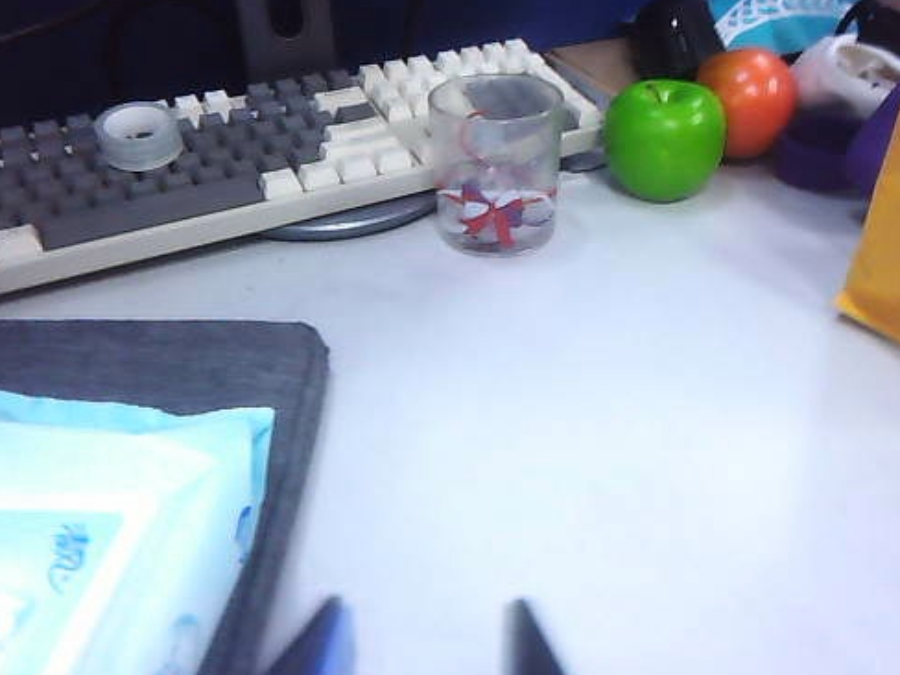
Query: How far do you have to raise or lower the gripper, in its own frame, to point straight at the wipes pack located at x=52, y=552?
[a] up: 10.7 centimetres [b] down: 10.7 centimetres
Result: [b]
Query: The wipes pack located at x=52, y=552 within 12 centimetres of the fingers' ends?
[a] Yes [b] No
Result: [b]
